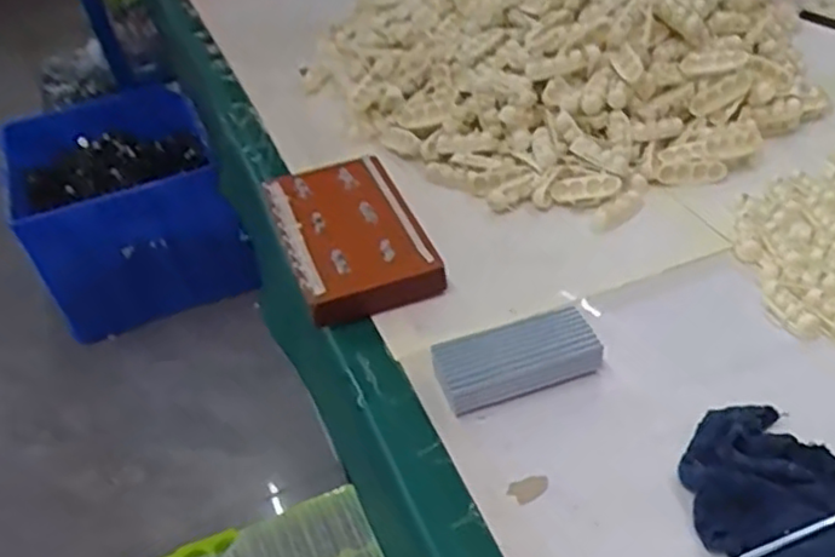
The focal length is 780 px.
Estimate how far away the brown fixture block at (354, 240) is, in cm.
71.1
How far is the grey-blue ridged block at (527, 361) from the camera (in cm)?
57.9
